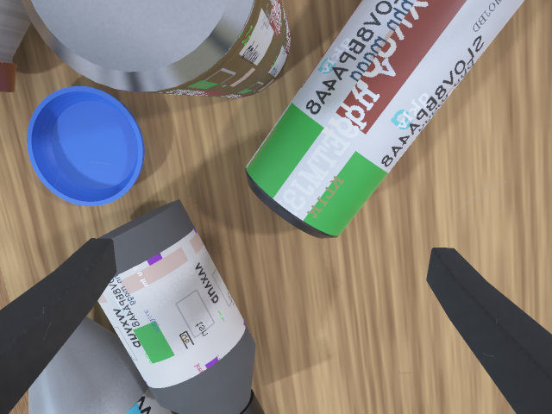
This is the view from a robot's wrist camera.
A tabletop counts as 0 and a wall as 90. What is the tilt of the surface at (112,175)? 0 degrees
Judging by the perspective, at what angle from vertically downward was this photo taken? 14 degrees
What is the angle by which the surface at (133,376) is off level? 81 degrees
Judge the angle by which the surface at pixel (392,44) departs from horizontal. 15 degrees
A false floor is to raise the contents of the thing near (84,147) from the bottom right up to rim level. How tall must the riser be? 1.0 cm
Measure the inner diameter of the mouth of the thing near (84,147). 5.5 cm
